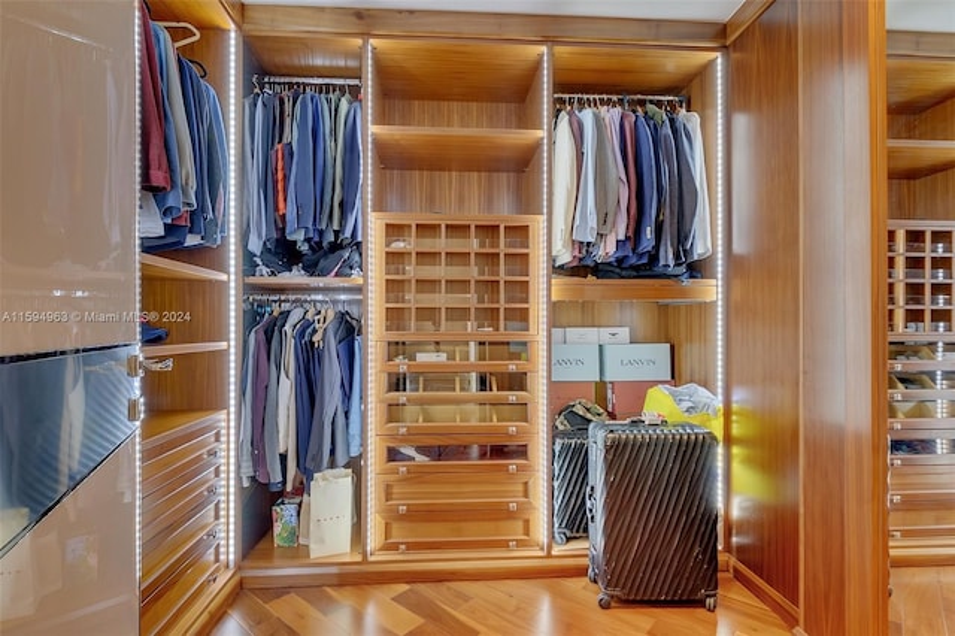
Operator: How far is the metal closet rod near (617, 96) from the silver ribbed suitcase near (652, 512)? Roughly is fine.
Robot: 2.0 m
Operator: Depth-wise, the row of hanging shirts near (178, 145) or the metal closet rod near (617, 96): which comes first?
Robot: The row of hanging shirts
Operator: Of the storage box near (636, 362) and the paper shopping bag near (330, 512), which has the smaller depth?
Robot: The paper shopping bag
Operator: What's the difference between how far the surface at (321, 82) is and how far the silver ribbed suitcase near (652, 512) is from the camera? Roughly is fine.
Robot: 0.5 m
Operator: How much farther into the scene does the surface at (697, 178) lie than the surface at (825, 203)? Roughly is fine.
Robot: 0.6 m
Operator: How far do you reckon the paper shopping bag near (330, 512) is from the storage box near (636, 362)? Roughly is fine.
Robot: 1.7 m
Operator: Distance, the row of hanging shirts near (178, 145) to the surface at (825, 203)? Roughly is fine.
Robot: 2.2 m
